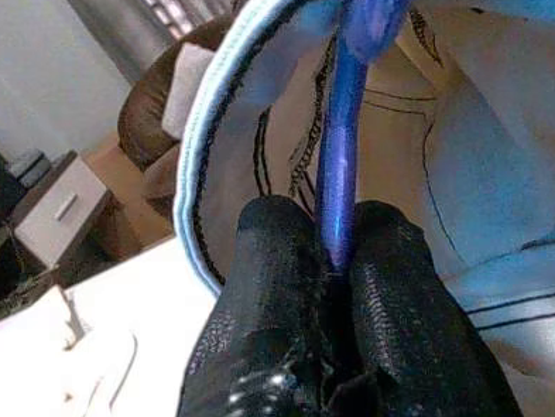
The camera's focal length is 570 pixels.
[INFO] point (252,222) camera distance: 87 mm.
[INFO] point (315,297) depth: 70 mm.
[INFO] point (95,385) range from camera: 582 mm.
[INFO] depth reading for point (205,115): 80 mm.
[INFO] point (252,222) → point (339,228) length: 14 mm.
